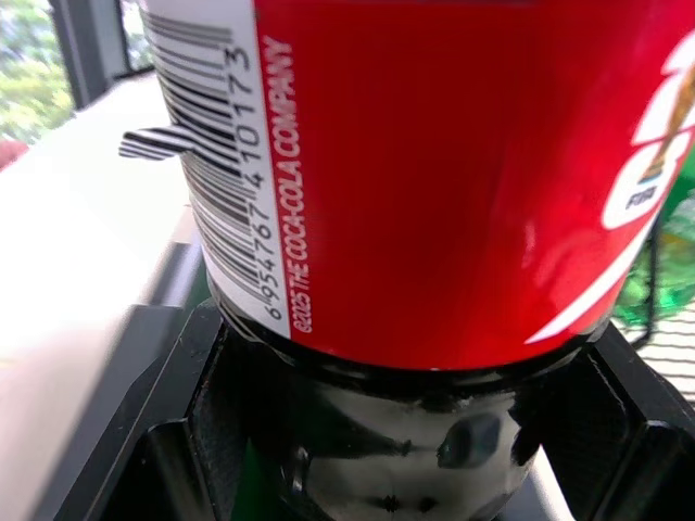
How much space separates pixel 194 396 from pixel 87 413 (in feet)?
0.164

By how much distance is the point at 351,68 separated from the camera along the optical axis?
4.0 cm

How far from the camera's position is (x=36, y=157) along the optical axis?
0.338 metres

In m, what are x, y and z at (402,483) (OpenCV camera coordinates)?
(0.009, 0.034, 0.066)

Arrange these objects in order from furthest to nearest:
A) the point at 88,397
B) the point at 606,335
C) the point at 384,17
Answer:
the point at 88,397, the point at 606,335, the point at 384,17

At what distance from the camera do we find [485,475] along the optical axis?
0.068 m

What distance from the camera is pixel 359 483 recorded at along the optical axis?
0.067 meters

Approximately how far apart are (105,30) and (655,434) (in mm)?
954

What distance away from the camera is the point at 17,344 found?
193mm

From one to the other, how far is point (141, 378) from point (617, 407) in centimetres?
7.0

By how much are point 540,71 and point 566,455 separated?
6.3 centimetres

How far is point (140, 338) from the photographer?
11.5cm

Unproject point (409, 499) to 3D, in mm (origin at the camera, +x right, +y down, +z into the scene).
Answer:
(10, 38, 68)

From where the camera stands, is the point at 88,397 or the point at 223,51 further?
the point at 88,397

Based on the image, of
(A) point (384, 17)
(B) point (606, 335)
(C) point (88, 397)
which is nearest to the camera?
(A) point (384, 17)

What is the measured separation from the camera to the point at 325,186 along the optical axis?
4.7cm

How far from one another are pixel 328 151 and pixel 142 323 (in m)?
0.096

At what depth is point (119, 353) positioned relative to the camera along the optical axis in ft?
0.361

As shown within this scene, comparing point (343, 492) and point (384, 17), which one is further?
point (343, 492)

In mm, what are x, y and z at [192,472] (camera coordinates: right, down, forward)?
(-22, 30, 62)

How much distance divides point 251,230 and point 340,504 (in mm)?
49

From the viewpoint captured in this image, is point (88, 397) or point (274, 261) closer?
point (274, 261)

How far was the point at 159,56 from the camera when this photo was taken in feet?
0.172
